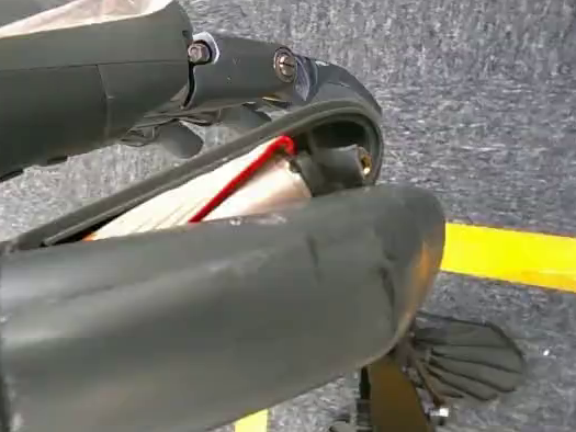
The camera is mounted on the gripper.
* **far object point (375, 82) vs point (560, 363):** Point (375, 82)
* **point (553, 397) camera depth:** 48.8 cm
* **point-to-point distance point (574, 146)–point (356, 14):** 27.4 cm
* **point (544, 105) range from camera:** 47.8 cm
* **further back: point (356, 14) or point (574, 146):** Point (356, 14)
